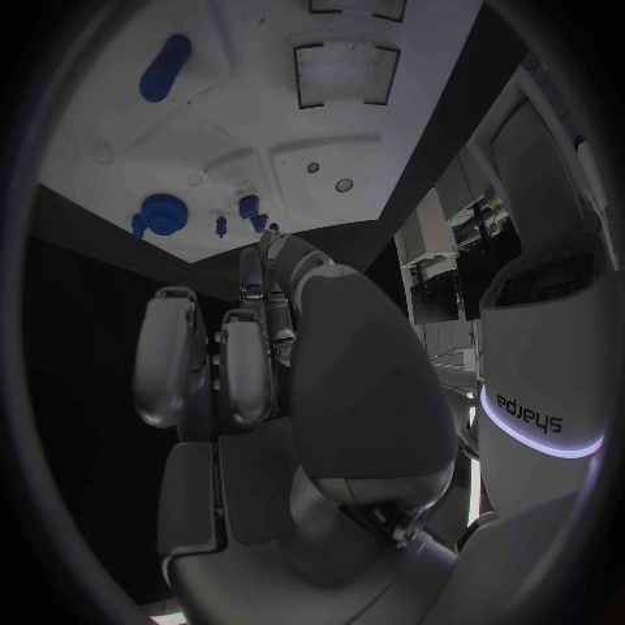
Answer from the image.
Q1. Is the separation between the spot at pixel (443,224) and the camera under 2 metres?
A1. Yes

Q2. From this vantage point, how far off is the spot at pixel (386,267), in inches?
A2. About 54.7 inches

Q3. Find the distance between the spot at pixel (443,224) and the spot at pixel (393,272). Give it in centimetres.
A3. About 64.3 centimetres

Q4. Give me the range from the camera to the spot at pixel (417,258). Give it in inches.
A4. About 53.5 inches

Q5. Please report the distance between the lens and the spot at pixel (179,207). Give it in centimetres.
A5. About 15.7 centimetres

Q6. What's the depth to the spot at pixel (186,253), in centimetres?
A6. About 27.1 centimetres

